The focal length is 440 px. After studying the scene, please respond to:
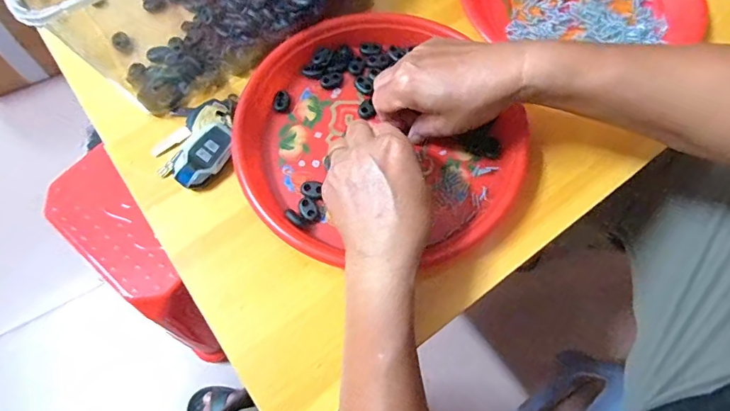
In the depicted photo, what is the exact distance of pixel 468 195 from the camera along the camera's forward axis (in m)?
0.371

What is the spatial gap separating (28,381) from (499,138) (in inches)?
39.10

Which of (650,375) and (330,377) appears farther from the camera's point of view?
(650,375)

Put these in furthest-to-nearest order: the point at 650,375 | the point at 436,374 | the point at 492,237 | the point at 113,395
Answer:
the point at 113,395
the point at 436,374
the point at 650,375
the point at 492,237

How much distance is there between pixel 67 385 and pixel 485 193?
0.956 metres

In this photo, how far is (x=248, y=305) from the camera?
334 millimetres

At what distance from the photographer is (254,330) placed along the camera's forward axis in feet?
1.074

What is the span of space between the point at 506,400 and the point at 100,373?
2.673 feet

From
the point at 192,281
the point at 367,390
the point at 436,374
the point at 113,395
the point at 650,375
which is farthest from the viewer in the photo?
the point at 113,395

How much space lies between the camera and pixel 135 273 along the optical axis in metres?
0.560

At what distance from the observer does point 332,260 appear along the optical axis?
32.6cm

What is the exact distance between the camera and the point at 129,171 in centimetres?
38.3

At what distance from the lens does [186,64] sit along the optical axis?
41.3 centimetres

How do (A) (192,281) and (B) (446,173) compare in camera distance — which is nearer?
(A) (192,281)

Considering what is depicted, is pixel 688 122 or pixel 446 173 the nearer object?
pixel 688 122

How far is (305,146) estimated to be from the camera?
387 millimetres

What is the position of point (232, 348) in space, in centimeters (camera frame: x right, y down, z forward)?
(-9.7, 10.4, 32.4)

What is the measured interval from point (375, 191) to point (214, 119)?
6.92 inches

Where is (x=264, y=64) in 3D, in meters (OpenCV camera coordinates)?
(-0.090, -0.126, 0.398)

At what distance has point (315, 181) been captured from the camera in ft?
1.230

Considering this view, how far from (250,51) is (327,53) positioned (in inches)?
2.78

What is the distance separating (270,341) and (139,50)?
31.0 centimetres

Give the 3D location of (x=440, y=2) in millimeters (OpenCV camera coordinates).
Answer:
(77, -207, 454)
